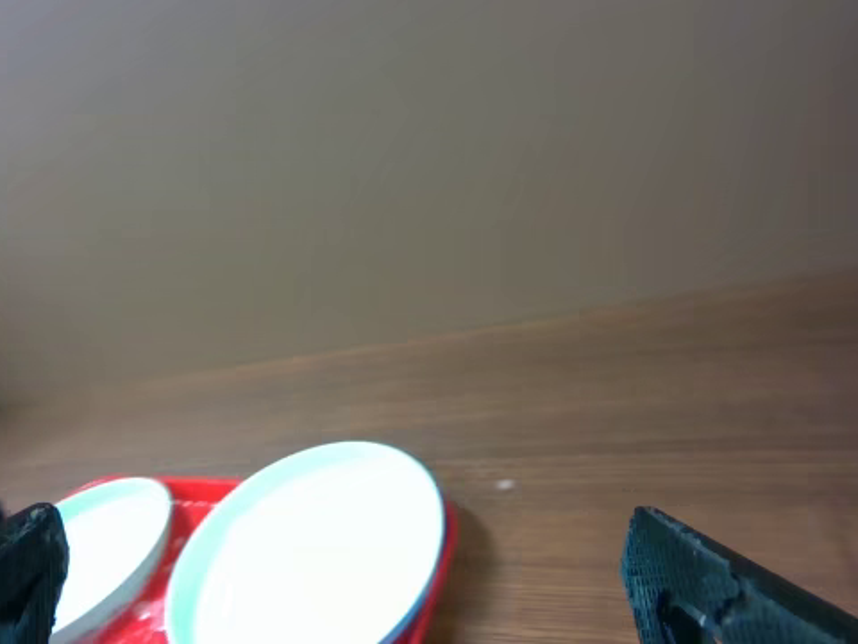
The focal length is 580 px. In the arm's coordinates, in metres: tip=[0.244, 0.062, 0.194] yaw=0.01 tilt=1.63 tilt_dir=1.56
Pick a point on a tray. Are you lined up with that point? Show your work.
Tray: pixel (438, 571)
Spot straight below the gripper: below the picture
Error right in the picture ≈ -0.009 m
Error up in the picture ≈ 0.170 m
Picture right, in the arm's axes = (cos(yaw), sin(yaw)) = (cos(0.01), sin(0.01)) = (1.000, 0.010)
Picture up, in the arm's axes = (-sin(yaw), cos(yaw)) = (-0.010, 1.000)
Move = error right × picture right + error up × picture up = -0.009 × (1.000, 0.010) + 0.170 × (-0.010, 1.000) = (-0.011, 0.170) m
Target = tip + move = (0.244, 0.062) + (-0.011, 0.170) = (0.233, 0.232) m
Distance to move = √((-0.011)² + 0.170²) = 0.170 m
Lined up (within 0.02 m)? 0.170 ≥ 0.02, so no
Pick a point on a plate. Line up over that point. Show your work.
Plate: pixel (306, 535)
Spot straight below the gripper: below the picture
Error right in the picture ≈ -0.097 m
Error up in the picture ≈ 0.245 m
Picture right, in the arm's axes = (cos(yaw), sin(yaw)) = (cos(0.01), sin(0.01)) = (1.000, 0.010)
Picture up, in the arm's axes = (-sin(yaw), cos(yaw)) = (-0.010, 1.000)
Move = error right × picture right + error up × picture up = -0.097 × (1.000, 0.010) + 0.245 × (-0.010, 1.000) = (-0.099, 0.244) m
Target = tip + move = (0.244, 0.062) + (-0.099, 0.244) = (0.145, 0.306) m
Distance to move = √((-0.099)² + 0.244²) = 0.263 m
Lined up before moving (within 0.02 m)? 0.263 ≥ 0.02, so no
